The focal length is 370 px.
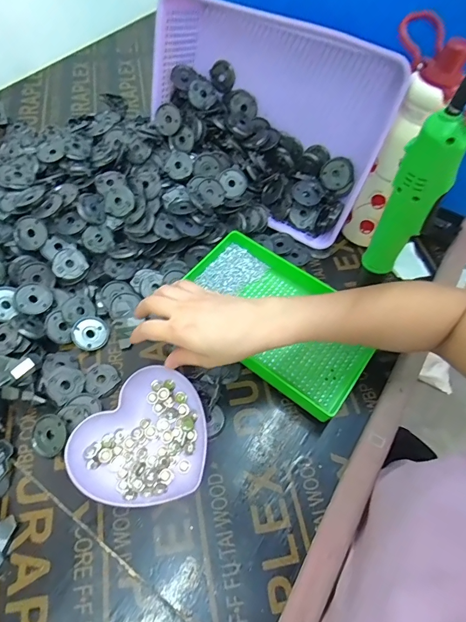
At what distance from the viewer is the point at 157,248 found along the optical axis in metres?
0.524

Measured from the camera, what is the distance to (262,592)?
1.148 ft

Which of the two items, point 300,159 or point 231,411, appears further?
point 300,159

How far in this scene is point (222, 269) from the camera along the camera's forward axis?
1.693ft

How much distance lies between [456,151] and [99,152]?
0.449 meters

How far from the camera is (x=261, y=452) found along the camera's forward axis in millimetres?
414

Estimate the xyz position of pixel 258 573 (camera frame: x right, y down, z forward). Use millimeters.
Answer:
(23, 248, 357)

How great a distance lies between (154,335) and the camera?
0.357 meters

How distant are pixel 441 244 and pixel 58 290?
552 millimetres

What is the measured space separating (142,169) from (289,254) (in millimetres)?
243

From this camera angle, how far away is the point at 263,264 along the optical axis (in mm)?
523

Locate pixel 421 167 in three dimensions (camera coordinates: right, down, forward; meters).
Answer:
(0.150, -0.115, 0.299)

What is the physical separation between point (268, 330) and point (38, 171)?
41.0 centimetres

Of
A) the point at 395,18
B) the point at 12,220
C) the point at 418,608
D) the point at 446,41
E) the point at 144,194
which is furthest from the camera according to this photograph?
the point at 144,194

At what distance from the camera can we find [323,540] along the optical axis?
0.367 meters

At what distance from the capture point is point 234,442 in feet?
1.371

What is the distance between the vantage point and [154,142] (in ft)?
1.746

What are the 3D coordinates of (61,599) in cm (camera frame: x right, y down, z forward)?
(-15.6, 26.1, 33.7)

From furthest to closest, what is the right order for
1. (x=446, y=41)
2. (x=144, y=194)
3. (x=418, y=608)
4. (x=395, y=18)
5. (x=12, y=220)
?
(x=144, y=194)
(x=12, y=220)
(x=446, y=41)
(x=395, y=18)
(x=418, y=608)

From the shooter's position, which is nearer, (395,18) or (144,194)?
(395,18)

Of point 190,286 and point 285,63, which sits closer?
point 190,286

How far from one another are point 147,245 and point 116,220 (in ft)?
0.181

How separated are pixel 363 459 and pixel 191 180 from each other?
0.432 metres
